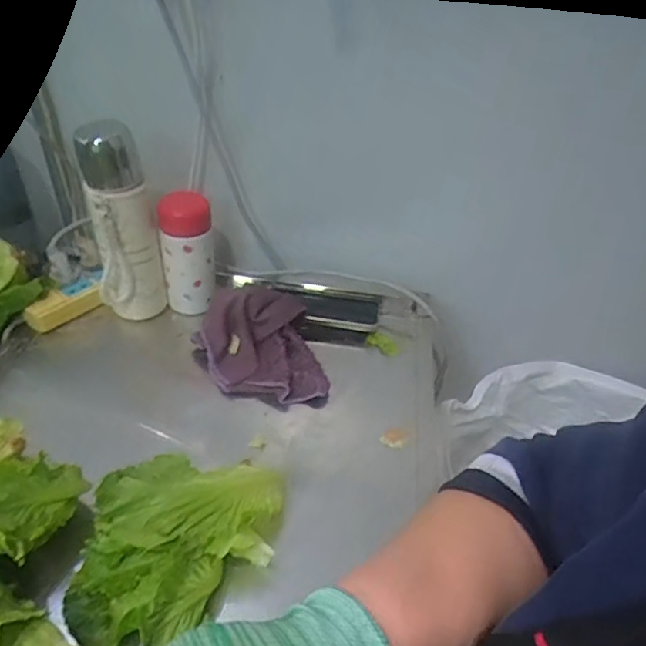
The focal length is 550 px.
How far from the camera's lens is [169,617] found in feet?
1.38

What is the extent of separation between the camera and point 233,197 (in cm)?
75.2

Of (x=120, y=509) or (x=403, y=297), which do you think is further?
(x=403, y=297)

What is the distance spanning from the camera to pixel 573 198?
522 mm

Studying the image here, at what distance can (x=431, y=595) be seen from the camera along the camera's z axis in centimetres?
26.0

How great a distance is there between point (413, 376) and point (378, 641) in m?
0.47

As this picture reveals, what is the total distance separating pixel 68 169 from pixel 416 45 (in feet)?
1.64

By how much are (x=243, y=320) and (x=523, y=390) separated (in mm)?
414

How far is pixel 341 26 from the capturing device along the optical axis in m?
0.63

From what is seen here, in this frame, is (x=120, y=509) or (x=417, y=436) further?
(x=417, y=436)

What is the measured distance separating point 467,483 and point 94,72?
2.176ft

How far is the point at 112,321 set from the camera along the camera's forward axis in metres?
0.75

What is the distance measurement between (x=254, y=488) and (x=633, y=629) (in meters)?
0.37

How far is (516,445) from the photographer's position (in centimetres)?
34.3

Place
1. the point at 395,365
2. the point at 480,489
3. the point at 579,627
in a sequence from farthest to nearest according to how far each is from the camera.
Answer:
the point at 395,365
the point at 480,489
the point at 579,627

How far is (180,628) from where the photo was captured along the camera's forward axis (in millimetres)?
424

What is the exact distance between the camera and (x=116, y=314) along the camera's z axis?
0.74 m

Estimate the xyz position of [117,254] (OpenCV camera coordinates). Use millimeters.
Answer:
(-247, -83, 657)

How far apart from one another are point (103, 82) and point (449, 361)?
623mm

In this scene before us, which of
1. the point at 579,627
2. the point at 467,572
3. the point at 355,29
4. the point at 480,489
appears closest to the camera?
the point at 579,627

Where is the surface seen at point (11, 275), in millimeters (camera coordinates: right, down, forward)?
(-394, -60, 693)

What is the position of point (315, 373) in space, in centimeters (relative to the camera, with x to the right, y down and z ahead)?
(-0.9, 6.2, 66.9)

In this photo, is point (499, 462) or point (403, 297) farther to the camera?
point (403, 297)
